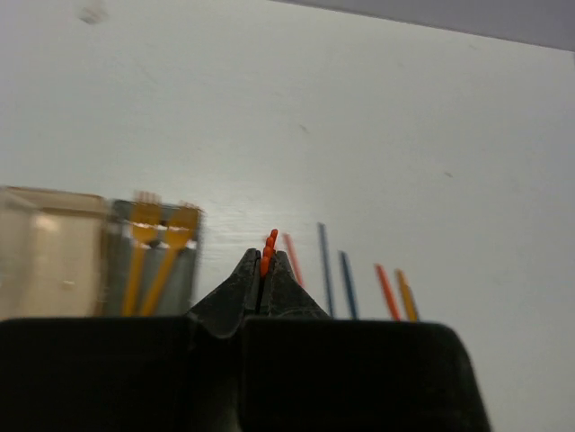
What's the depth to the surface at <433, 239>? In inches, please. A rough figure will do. 18 in
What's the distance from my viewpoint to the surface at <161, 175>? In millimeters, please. 377 mm
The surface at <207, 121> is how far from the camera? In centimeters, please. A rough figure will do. 40 cm
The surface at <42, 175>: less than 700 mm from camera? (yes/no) yes
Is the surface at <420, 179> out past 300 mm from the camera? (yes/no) yes
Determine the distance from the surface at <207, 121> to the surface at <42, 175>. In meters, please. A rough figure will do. 0.18 m
